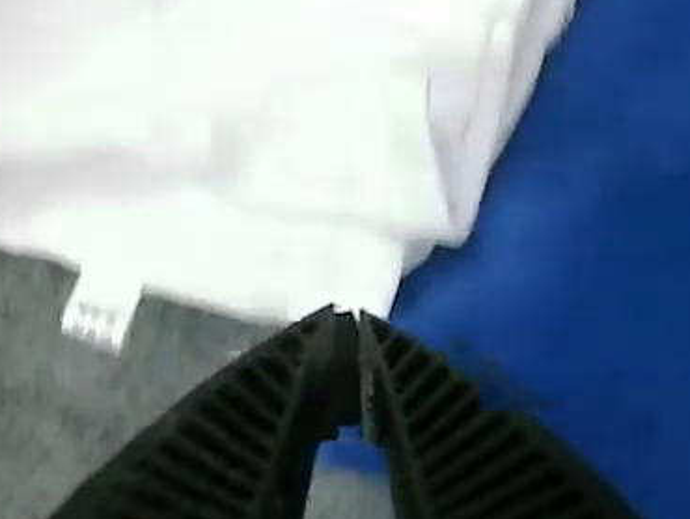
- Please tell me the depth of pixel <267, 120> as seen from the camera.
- About 0.178 meters.
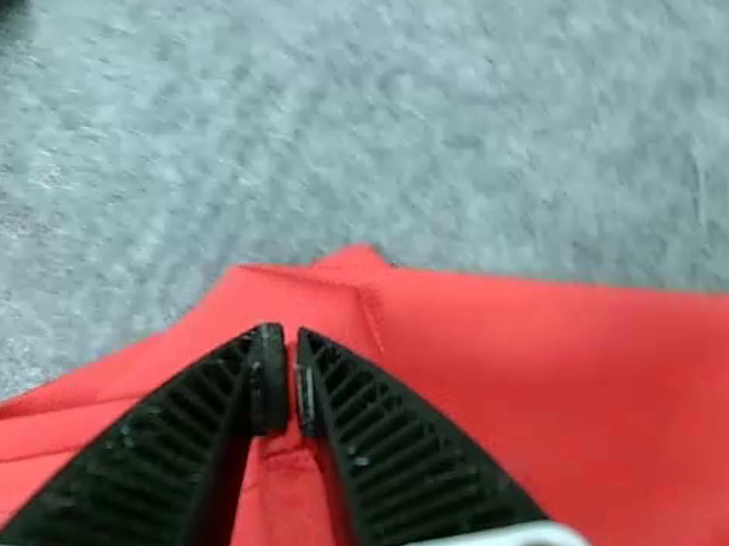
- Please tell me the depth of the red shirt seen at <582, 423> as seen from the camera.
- About 0.176 meters.
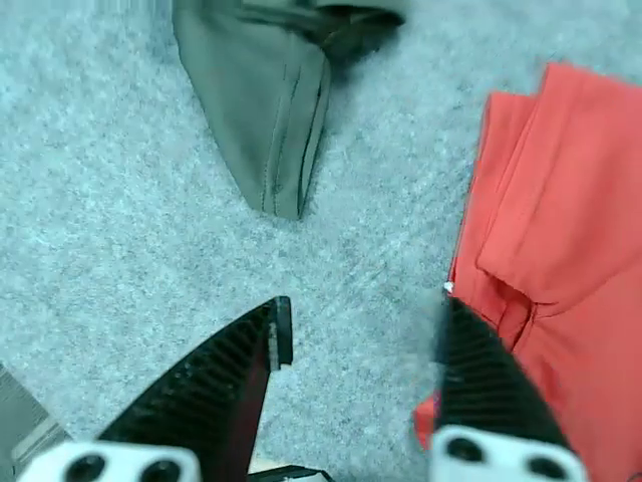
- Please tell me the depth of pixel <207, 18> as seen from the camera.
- About 0.217 meters.
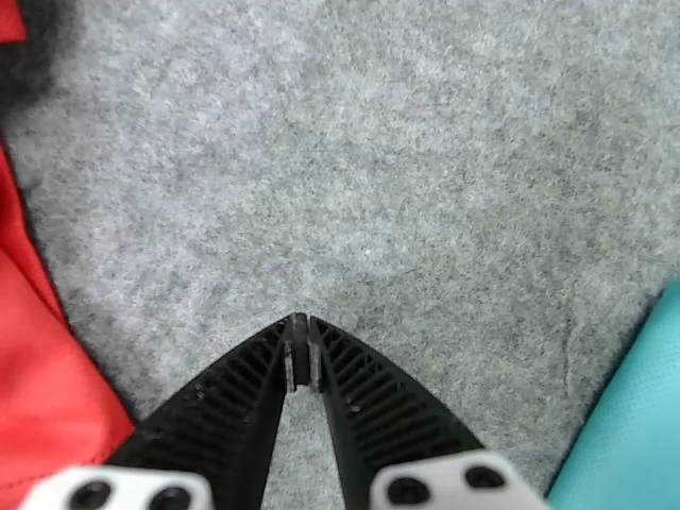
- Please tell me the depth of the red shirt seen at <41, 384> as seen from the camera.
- About 0.121 meters.
